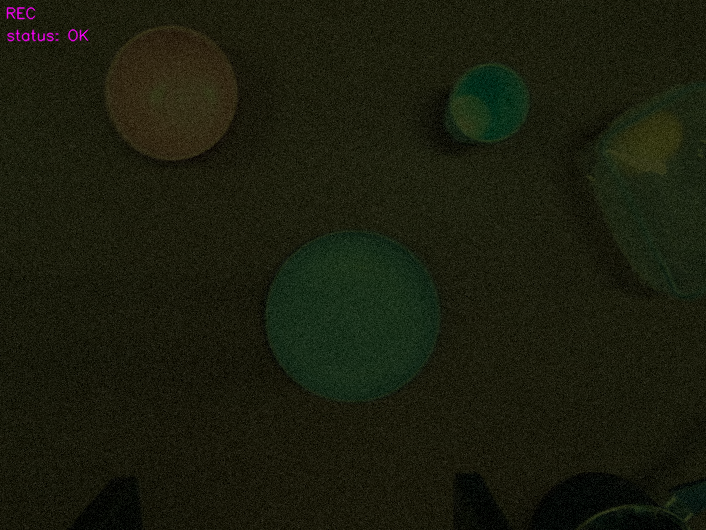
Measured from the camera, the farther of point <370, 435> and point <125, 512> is point <370, 435>.
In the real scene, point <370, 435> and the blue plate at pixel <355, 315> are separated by 15cm, point to point.
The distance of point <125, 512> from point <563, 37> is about 65cm.
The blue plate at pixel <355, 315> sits 63cm from the camera.
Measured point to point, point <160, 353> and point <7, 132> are 30cm apart.
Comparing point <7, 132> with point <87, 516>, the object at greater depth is point <7, 132>.
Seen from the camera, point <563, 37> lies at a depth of 62cm.
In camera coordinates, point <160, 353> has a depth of 62cm.
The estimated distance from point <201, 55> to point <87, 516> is 54cm.
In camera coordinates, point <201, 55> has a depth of 57cm.
